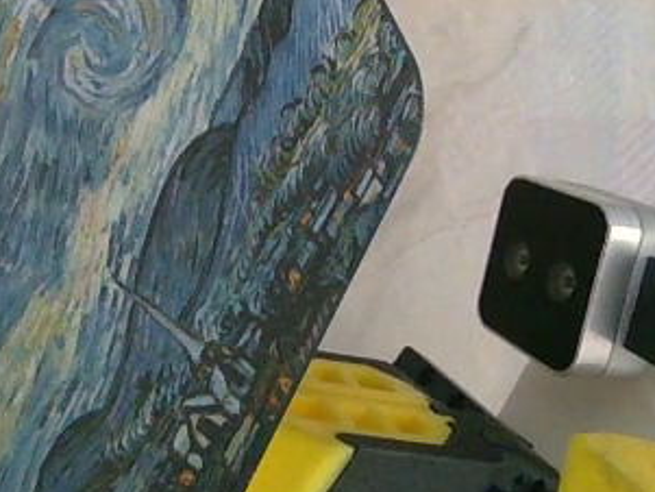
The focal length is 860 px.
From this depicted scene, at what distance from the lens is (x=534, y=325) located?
0.214 metres

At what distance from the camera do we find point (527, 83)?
37.8 cm

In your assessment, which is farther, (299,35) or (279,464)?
(279,464)

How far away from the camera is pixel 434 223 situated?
1.067ft

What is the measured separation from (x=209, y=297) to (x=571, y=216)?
0.112m

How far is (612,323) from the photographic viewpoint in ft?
0.660

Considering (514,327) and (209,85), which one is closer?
(209,85)

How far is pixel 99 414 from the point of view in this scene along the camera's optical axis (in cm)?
11.1

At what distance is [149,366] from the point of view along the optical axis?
0.384 feet

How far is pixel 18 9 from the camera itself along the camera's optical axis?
0.307 feet

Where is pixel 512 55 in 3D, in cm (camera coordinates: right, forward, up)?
(7.8, 36.4, 8.1)

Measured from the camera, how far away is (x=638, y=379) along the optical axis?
0.665ft

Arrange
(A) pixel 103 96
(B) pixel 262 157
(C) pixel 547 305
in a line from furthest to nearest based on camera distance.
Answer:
(C) pixel 547 305 → (B) pixel 262 157 → (A) pixel 103 96

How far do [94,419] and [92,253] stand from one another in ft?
0.071

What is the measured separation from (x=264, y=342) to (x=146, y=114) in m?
0.043

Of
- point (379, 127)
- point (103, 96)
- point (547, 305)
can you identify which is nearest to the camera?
point (103, 96)

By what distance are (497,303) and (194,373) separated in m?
0.119

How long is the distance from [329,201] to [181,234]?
0.110ft

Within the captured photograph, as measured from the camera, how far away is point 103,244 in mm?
108

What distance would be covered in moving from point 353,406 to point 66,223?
0.097 meters

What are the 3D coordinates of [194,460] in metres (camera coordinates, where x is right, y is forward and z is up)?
(-0.019, 0.127, -0.031)

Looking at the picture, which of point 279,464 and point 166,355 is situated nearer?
point 166,355

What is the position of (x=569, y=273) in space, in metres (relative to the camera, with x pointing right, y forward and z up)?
(0.056, 0.206, -0.006)
